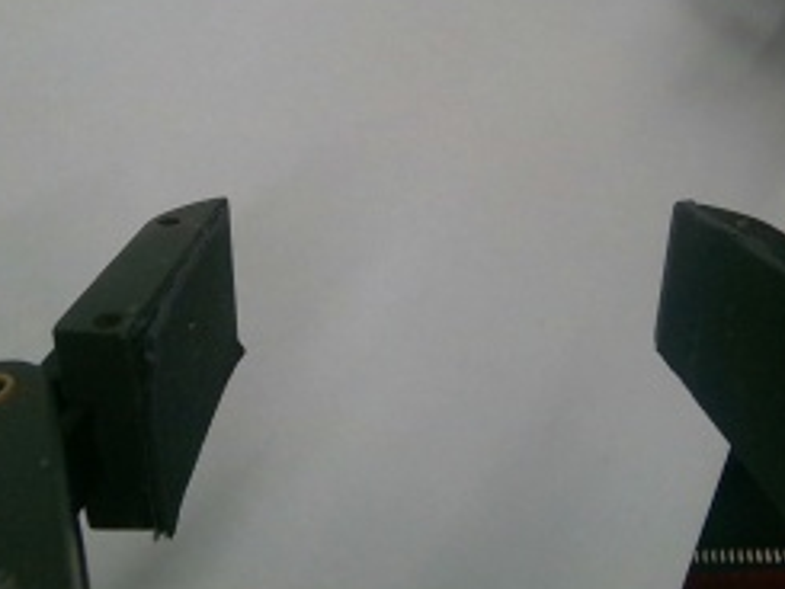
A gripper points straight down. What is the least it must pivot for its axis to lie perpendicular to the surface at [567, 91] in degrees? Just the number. 0
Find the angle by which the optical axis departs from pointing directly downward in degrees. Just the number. 33
